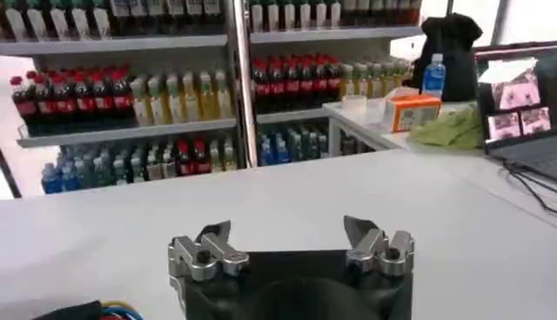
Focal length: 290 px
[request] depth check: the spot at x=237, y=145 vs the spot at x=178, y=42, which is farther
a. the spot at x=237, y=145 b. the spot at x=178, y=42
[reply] a
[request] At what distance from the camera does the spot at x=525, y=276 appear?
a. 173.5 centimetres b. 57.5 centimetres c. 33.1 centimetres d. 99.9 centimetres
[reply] c
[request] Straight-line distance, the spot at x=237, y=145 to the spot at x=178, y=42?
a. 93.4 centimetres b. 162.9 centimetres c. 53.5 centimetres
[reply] c
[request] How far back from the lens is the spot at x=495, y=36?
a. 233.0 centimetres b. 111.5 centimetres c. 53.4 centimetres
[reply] a
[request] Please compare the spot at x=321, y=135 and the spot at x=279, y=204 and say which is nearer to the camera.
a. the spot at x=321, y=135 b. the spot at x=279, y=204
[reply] b
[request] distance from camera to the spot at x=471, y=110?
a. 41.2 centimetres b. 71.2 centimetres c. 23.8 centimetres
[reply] b
